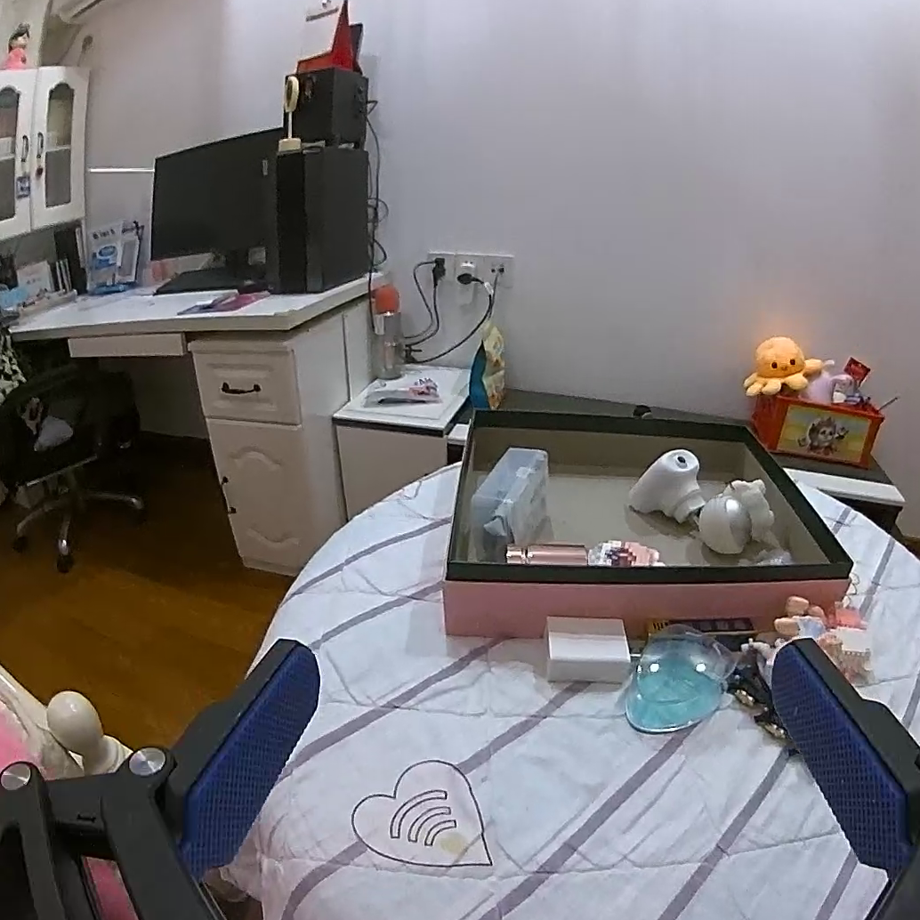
To grasp the white rectangular block at (x=585, y=648), the gripper must open about 5 cm.
